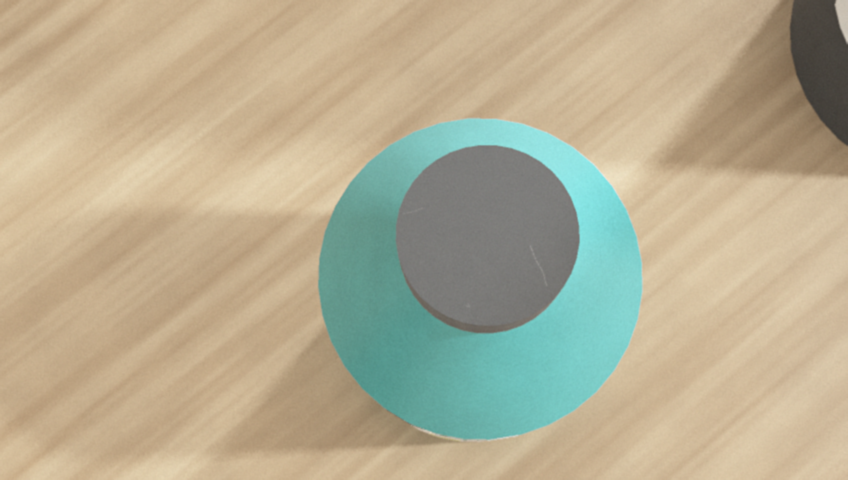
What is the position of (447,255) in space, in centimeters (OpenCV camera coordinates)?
(0.4, 0.3, 18.8)

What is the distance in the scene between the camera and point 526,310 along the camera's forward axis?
186 mm

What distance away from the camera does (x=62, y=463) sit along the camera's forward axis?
331mm

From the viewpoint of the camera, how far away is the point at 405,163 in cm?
22.6

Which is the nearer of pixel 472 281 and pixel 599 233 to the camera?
pixel 472 281

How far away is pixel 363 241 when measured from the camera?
0.220 m

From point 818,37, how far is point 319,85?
0.145 meters

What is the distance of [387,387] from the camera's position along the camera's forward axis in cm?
22.4

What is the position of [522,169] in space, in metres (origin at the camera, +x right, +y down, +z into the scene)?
(0.016, -0.012, 0.190)

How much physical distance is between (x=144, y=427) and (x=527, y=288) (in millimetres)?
181

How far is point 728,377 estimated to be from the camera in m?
0.332

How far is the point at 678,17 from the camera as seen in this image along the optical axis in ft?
1.151

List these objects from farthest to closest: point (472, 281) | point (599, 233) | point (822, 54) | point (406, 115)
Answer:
point (406, 115), point (822, 54), point (599, 233), point (472, 281)

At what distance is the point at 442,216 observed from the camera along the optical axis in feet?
0.619

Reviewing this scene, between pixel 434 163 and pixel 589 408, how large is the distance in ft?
0.524

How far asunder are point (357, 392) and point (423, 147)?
4.84 inches

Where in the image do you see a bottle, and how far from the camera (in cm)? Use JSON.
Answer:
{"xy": [480, 279], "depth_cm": 18.7}
